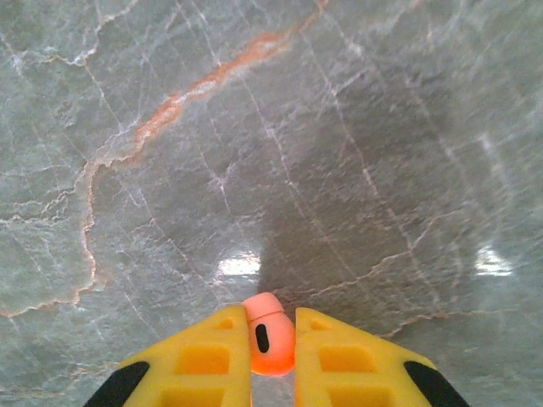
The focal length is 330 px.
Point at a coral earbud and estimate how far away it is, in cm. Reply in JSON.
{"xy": [272, 334], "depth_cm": 8.8}
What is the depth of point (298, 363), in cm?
6.5
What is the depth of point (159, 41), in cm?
9.1
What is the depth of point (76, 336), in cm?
13.3
